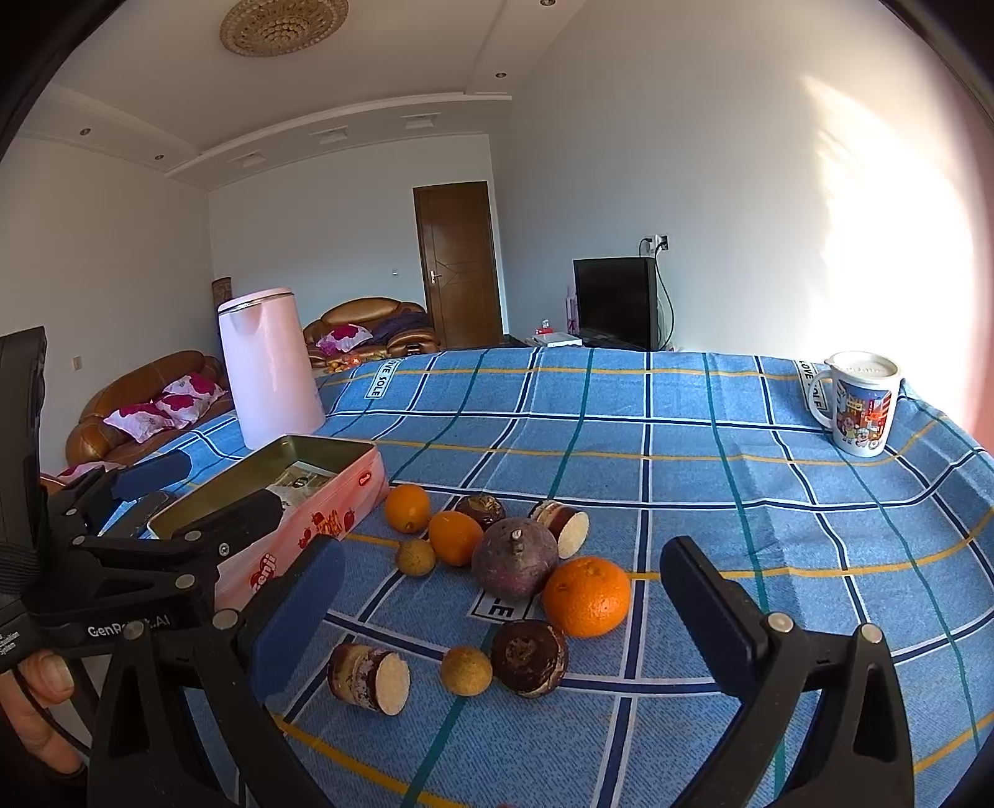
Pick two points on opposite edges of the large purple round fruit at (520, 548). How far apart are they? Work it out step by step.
Physical size ≈ 4.8 cm
Edges: (493, 595), (536, 522)
Size in the image = √((536 − 493)² + (595 − 522)²) = 85 px
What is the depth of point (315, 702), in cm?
14.3
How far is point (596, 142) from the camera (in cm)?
174.7
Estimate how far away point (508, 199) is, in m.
3.565
